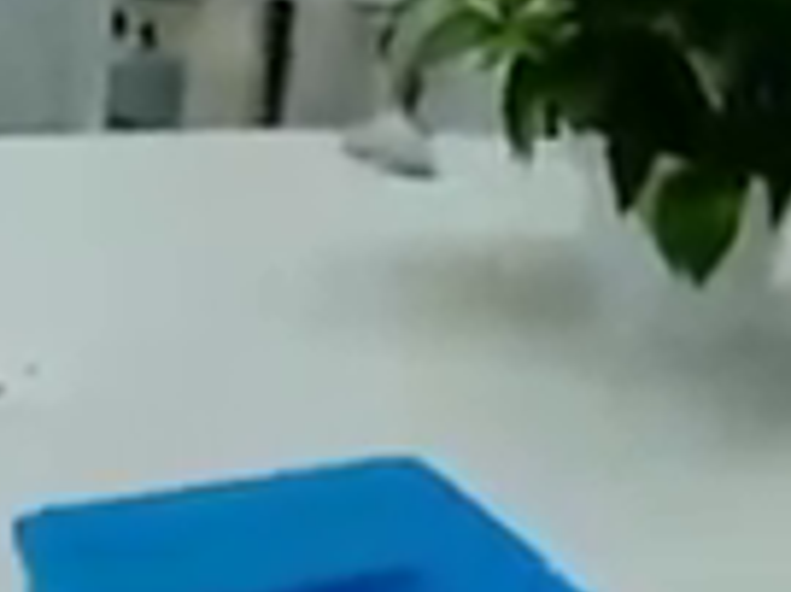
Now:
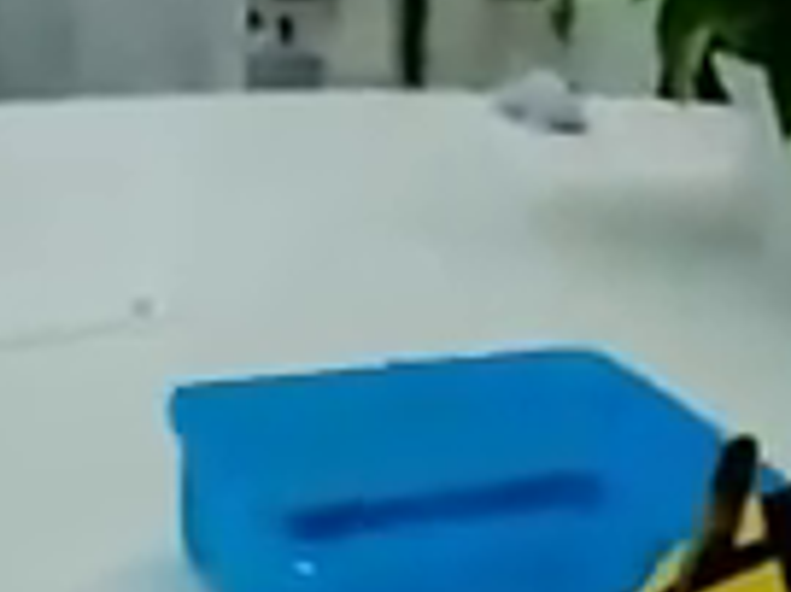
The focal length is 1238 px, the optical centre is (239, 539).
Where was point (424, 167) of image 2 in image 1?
[275, 219]
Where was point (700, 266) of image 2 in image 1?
[538, 329]
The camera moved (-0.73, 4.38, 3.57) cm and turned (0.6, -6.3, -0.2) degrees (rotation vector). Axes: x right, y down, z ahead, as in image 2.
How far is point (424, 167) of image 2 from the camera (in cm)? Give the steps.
Same point in image 1: (275, 219)
Lens distortion: too large to triangulate
Depth ≈ 89.4 cm
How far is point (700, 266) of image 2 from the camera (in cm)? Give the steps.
Same point in image 1: (538, 329)
Lens distortion: too large to triangulate
Depth ≈ 72.4 cm
